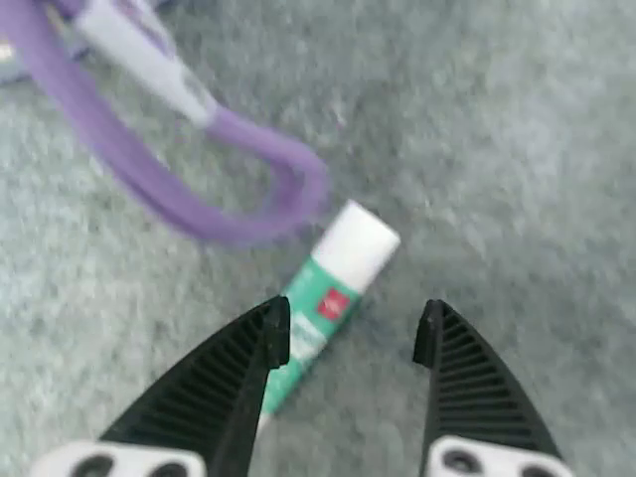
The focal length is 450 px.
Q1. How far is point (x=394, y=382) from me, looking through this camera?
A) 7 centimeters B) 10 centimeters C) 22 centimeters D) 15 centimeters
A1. D

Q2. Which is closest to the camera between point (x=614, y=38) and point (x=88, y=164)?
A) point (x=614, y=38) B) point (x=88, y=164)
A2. A

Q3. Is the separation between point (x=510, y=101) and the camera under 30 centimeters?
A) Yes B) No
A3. A

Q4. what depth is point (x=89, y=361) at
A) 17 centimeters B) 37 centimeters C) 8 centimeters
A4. A

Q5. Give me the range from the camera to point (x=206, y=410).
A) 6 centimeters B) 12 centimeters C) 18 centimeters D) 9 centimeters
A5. D

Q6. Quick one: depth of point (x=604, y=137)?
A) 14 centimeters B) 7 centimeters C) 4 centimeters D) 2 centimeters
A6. A

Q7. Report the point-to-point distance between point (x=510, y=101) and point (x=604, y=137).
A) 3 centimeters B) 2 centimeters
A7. A

